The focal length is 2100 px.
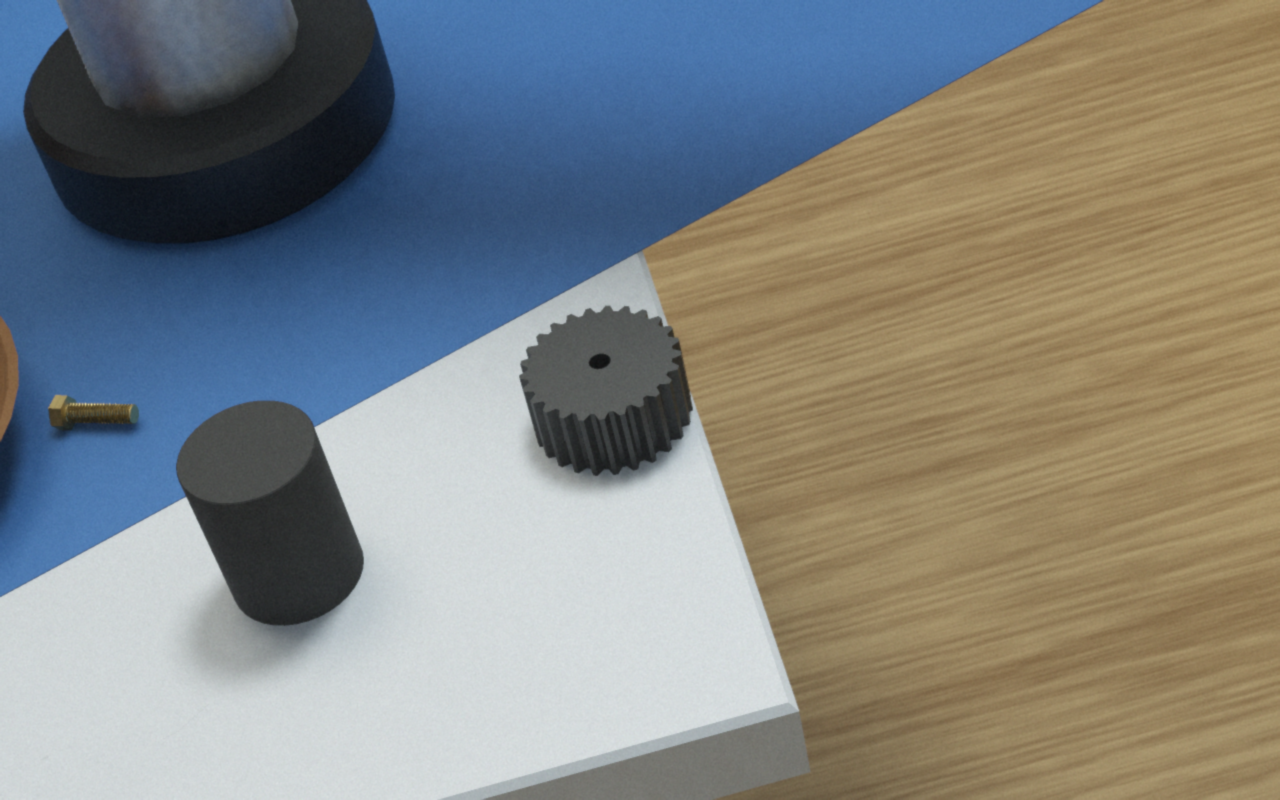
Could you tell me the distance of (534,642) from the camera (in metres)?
0.537

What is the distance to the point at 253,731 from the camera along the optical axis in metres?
0.532

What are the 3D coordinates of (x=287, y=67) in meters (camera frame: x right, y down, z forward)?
(-0.114, -0.107, 0.678)

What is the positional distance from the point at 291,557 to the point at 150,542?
0.220ft

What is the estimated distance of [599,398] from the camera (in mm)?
565

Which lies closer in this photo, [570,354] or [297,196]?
[570,354]

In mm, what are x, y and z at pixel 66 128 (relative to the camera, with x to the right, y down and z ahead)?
(-184, -87, 674)

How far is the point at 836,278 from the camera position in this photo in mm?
1591

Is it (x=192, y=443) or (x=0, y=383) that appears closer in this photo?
(x=192, y=443)

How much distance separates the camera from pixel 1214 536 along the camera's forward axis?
1.355m

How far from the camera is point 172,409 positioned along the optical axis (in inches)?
24.52

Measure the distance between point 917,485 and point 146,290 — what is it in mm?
843

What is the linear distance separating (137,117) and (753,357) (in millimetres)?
908

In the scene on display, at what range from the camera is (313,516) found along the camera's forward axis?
535mm

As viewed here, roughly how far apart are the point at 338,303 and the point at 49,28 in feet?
0.722

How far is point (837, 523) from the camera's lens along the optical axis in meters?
1.417

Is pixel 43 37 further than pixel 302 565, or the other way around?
pixel 43 37
